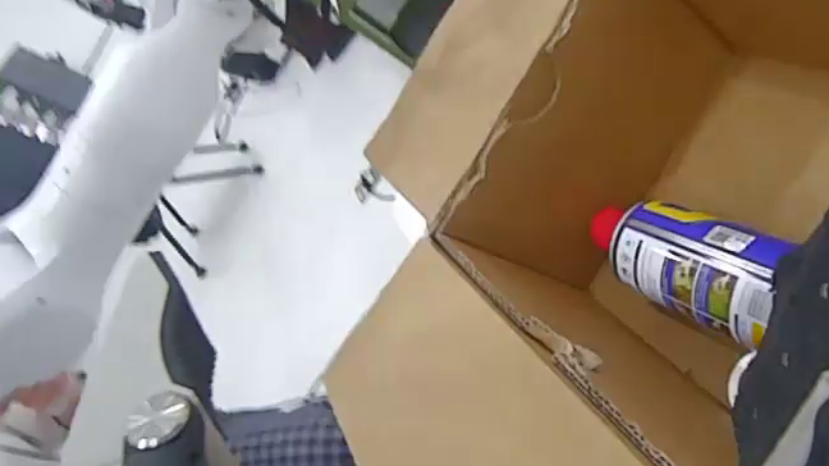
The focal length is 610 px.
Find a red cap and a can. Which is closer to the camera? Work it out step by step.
Red cap: at (608, 219), depth ~ 43.3 cm
Can: at (710, 270), depth ~ 34.4 cm
Compare the depths: 34.4 < 43.3
Closer to the camera: can
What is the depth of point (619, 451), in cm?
24.2
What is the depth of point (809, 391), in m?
0.078
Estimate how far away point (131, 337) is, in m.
0.095
